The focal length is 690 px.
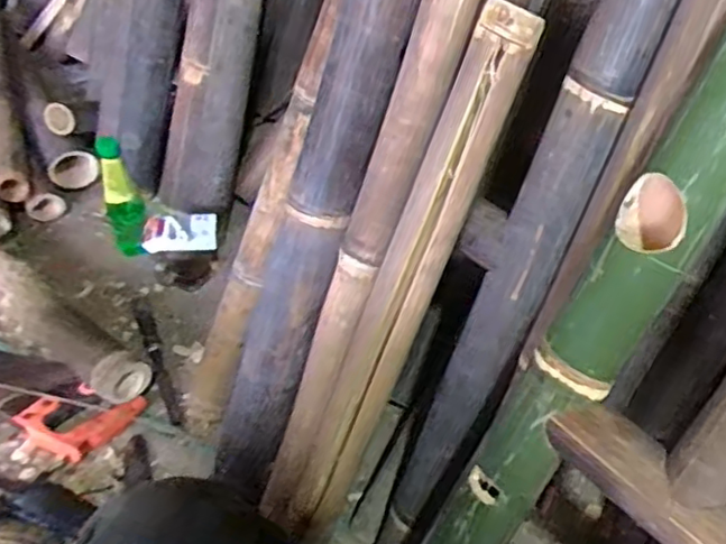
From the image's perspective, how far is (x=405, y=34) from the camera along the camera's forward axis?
23.33 inches

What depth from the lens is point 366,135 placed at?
24.97 inches

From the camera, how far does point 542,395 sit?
0.529 metres

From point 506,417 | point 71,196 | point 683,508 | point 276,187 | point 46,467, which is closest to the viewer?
point 683,508

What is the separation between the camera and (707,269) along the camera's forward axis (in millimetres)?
846

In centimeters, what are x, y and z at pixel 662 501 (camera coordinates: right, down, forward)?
(21.5, 16.3, 47.4)

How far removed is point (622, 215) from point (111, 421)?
692 mm

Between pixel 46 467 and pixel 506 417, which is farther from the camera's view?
pixel 46 467

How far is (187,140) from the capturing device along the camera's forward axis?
1.151 m

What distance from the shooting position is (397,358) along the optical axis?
0.668 meters

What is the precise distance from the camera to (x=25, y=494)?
86.1cm

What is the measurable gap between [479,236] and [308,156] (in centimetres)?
17.6

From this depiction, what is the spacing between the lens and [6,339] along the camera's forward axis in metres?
1.036

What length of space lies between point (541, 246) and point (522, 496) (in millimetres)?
210

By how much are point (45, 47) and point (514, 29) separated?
1.302 meters

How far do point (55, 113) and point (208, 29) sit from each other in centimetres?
33.0

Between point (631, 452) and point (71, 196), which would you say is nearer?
point (631, 452)

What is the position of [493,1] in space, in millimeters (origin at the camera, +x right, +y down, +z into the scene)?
(107, -221, 538)

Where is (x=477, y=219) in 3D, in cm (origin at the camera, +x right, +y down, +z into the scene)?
(11.0, -5.1, 63.6)

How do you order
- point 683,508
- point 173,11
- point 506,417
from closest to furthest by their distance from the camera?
point 683,508 → point 506,417 → point 173,11

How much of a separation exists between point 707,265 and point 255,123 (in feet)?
2.991

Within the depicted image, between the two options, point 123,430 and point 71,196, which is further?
point 71,196

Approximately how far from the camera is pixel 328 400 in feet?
2.333
